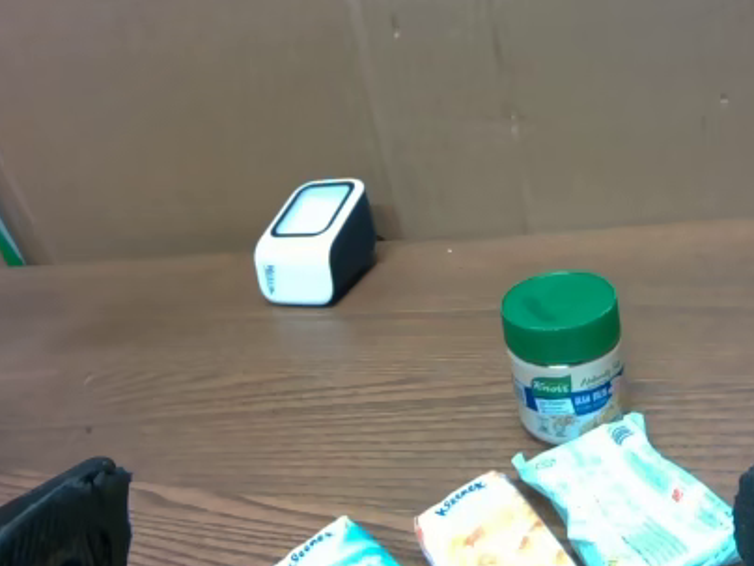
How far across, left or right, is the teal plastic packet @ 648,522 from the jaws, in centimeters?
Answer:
Estimate: 8.8 centimeters right.
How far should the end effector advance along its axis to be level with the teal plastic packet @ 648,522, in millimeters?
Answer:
124 millimeters more.
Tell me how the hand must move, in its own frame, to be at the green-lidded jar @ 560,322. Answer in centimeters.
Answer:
The gripper should go 5.9 centimeters right, 8.7 centimeters down and 20.9 centimeters forward.
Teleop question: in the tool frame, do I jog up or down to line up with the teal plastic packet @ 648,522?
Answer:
You'd move down.
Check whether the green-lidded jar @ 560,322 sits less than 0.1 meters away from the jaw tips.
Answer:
No
